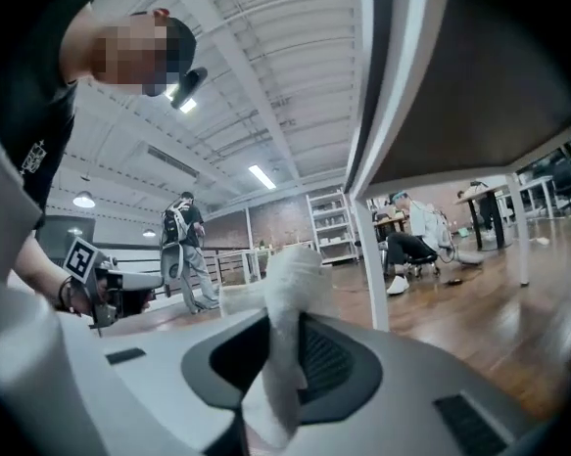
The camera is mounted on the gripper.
[request] How do the surface at (336, 224) and the surface at (265, 128) compare, which is closer to the camera?
[reply] The surface at (265, 128).
[request] Check which of the surface at (246, 175) and the surface at (200, 141) is farther from the camera.
[reply] The surface at (246, 175).
[request] Checking: how far is the surface at (221, 172) from my camera right now in m? No need to be exact.
[reply] Roughly 3.6 m.
[request] How far into the scene is the surface at (227, 130), counting from the camera in m? No need to be exact.
[reply] Roughly 2.4 m.
[request] Depth estimate for the surface at (215, 235), please. I need it in m. No need to be exact.
[reply] Roughly 5.1 m.
[request] Estimate the real-world distance between the surface at (215, 235) and the surface at (200, 141). I need it in m. No need to be exact.
[reply] Roughly 3.4 m.
